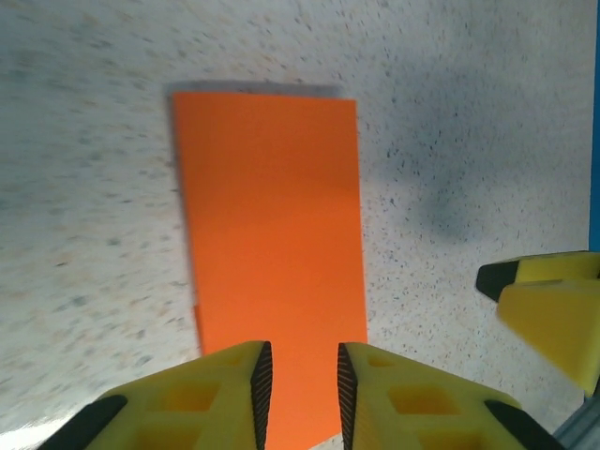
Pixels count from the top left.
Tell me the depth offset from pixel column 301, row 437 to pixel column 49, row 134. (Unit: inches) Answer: Roughly -3.0 inches
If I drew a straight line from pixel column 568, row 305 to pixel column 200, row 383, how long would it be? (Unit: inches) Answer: Roughly 5.0 inches
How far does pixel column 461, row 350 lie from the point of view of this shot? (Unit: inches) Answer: Roughly 12.2 inches
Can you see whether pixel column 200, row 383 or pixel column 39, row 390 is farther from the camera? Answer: Pixel column 39, row 390
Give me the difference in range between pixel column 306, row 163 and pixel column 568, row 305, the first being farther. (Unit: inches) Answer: Roughly 3.1 inches
